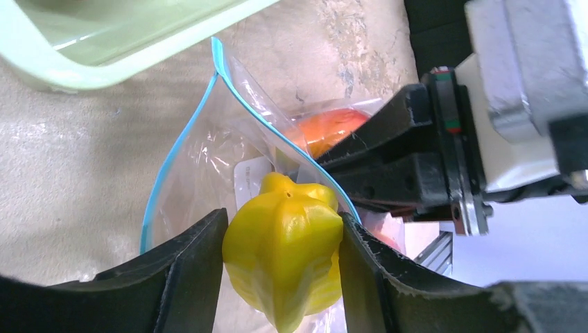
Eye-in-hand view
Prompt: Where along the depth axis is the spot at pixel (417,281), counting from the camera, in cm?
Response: The depth is 6.7cm.

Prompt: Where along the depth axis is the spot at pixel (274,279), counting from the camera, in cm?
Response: The depth is 11.2cm.

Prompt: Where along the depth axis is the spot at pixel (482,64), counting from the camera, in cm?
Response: The depth is 8.9cm.

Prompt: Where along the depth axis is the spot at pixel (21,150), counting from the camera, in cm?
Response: The depth is 13.4cm.

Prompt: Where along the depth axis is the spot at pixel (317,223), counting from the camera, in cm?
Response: The depth is 12.0cm.

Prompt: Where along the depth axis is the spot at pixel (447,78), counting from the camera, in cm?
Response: The depth is 13.6cm.

